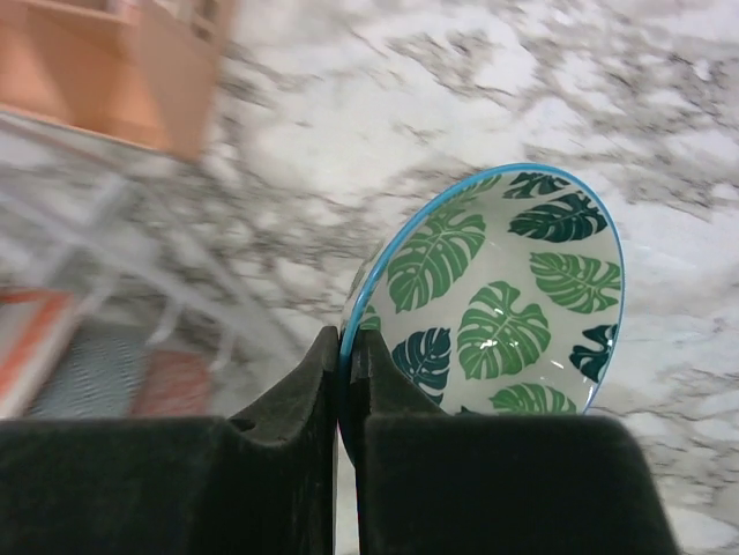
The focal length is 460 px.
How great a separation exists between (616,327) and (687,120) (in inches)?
6.62

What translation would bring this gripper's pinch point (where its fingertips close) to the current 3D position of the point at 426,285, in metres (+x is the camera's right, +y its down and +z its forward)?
(0.028, -0.016, 0.029)

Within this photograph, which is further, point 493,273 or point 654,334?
point 654,334

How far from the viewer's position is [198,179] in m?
0.337

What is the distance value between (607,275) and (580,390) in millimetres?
48

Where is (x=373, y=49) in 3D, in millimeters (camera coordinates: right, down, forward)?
(1, -156, 307)

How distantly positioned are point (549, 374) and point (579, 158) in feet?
0.513

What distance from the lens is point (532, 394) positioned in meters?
0.190

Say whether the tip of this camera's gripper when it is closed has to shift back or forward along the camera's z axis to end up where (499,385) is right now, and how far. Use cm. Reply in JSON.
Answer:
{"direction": "forward", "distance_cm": 4.2}

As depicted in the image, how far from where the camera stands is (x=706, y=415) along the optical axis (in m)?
0.271

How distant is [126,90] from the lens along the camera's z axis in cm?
34.5

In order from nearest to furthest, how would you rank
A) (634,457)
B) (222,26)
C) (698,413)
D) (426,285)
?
(634,457) → (426,285) → (698,413) → (222,26)

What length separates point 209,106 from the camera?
32.9 centimetres

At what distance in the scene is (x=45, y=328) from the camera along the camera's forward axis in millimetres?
201

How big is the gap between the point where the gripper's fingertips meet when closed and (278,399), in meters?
0.063

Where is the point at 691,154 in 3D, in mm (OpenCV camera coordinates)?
(191, -75, 268)

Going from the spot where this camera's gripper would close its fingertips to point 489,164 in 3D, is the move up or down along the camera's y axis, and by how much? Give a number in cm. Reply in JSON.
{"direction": "up", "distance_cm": 9.2}

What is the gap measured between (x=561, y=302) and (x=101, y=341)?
0.217 meters

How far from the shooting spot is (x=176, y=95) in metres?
0.293

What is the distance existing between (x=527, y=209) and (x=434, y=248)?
37 mm

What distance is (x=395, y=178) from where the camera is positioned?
306 millimetres

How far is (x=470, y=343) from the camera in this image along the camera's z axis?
19.2 centimetres

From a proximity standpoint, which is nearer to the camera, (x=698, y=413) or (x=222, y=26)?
(x=698, y=413)

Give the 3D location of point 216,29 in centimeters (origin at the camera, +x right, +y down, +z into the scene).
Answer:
(-10.8, -17.3, 31.3)

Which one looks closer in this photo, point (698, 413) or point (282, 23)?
point (698, 413)

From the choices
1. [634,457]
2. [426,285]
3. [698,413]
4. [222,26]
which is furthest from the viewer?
[222,26]

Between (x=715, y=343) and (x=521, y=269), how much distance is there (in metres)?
0.169
